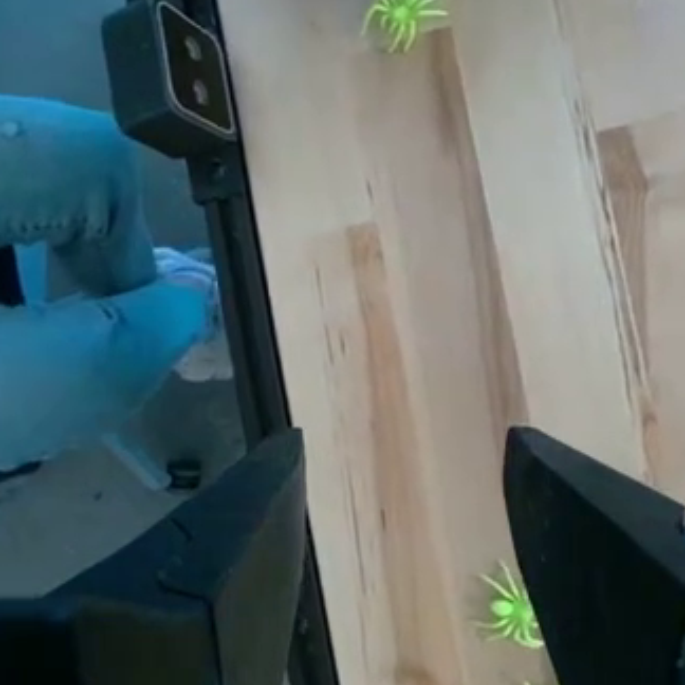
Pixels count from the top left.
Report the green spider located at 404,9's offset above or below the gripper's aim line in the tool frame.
It's 0.083 m up.

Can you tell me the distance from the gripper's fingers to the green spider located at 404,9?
Close to 0.225 m.

